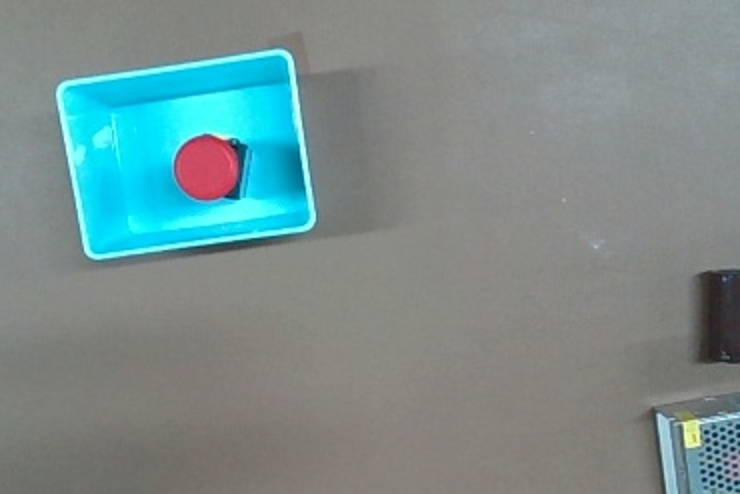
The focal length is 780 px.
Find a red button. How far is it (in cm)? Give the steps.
Position in the image: (205, 167)
Opposite edges: (175, 168), (241, 168)
Size in the image = 241 - 175 = 66 px
Actual size: about 3.9 cm
Depth = focal length * actual size / size in the image = 780 * 3.9 / 66 = 46.1 cm
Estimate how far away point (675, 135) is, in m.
0.524
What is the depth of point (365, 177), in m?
0.534
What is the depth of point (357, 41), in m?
0.522
